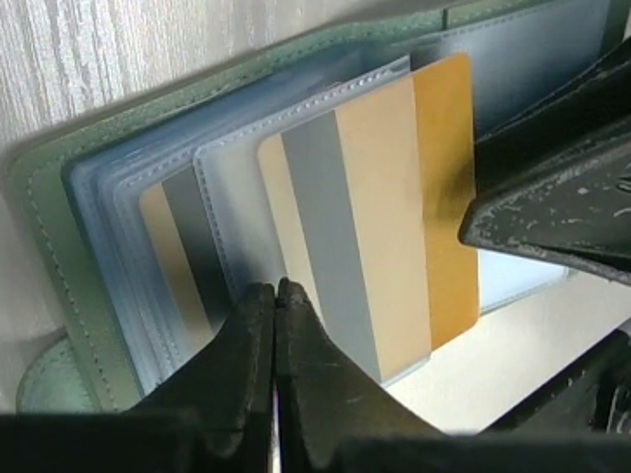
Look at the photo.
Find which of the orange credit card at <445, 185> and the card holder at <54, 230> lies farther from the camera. orange credit card
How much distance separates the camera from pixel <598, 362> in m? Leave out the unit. 0.329
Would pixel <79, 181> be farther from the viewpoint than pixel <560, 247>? no
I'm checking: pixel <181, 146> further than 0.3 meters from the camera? no
